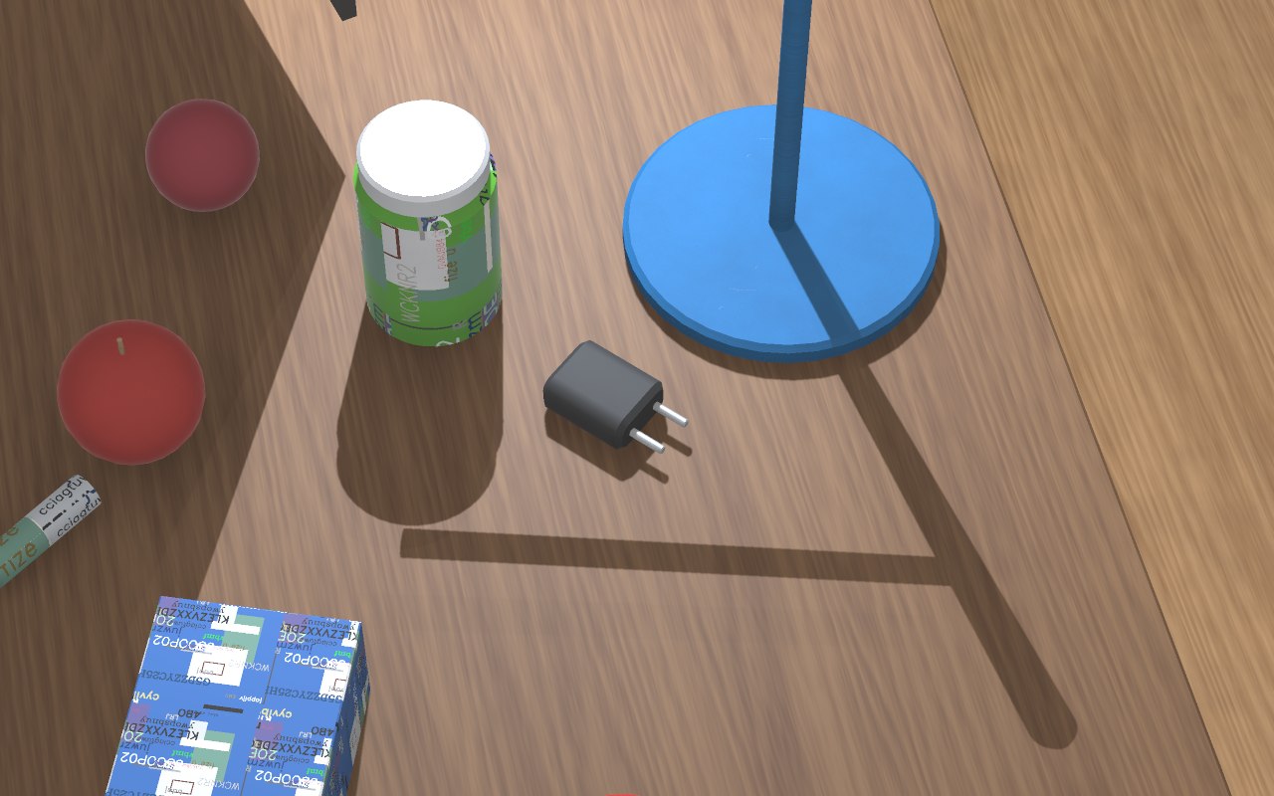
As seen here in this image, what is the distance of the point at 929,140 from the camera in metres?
1.54

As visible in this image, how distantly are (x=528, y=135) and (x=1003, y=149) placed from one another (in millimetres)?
1075

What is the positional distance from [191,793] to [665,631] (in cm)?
24.0

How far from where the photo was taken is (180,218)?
1.51m

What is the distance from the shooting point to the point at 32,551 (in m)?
1.38

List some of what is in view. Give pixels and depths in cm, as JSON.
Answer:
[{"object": "battery", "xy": [45, 525], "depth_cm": 138.5}, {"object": "jar", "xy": [428, 223], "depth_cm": 138.5}]

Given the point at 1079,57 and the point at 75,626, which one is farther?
the point at 1079,57

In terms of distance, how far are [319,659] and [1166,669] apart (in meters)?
0.39

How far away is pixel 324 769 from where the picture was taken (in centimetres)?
126.4

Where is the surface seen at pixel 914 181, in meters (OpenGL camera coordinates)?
(0.140, 0.110, -1.512)

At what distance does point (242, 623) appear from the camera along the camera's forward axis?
1.30m

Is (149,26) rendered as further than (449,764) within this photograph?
Yes

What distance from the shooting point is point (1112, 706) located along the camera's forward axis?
1353mm

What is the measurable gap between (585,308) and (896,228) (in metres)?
0.16

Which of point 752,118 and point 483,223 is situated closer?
point 483,223

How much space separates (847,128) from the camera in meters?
1.53

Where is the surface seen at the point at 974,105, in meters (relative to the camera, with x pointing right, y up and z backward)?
(0.292, 0.252, -2.580)

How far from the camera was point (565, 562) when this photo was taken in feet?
4.58
